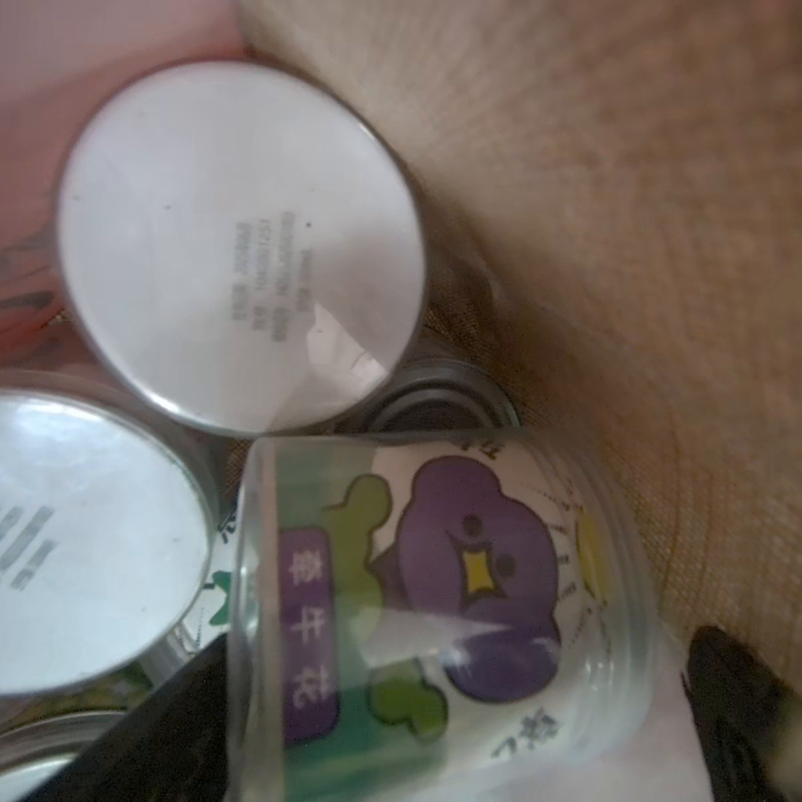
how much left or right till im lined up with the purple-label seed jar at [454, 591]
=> left: 0.1 inches
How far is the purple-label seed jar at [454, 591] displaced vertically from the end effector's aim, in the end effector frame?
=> up: 0.9 inches
